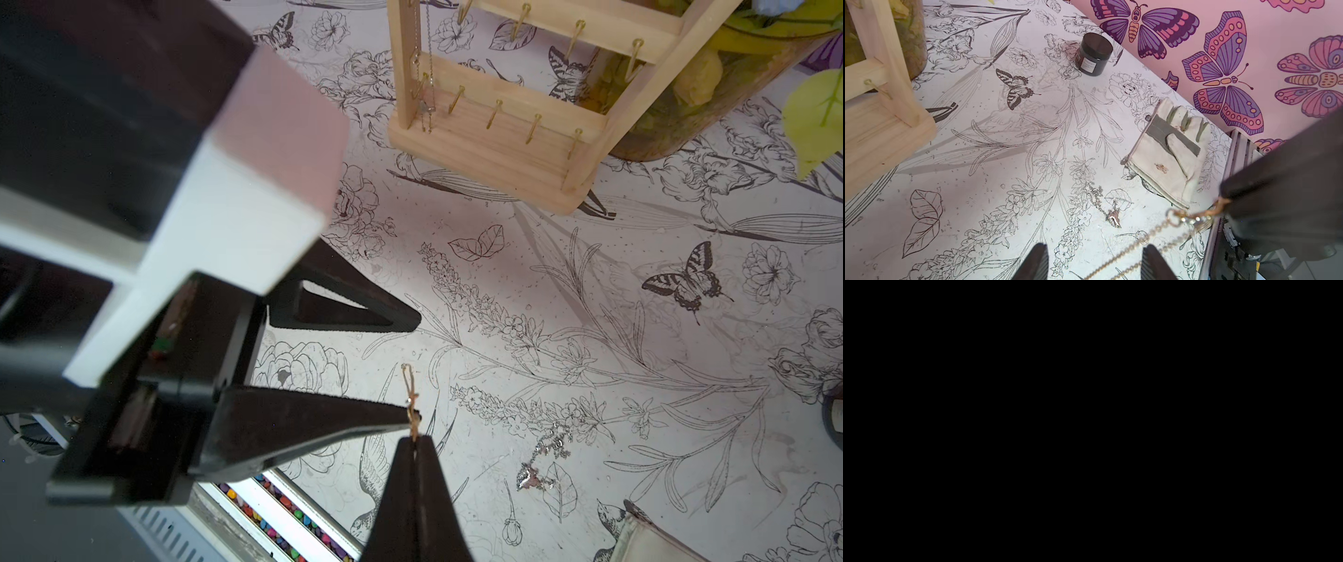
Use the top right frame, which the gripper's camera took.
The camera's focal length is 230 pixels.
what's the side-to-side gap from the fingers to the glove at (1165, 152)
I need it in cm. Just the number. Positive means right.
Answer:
14
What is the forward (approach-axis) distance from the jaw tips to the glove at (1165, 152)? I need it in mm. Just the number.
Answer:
321
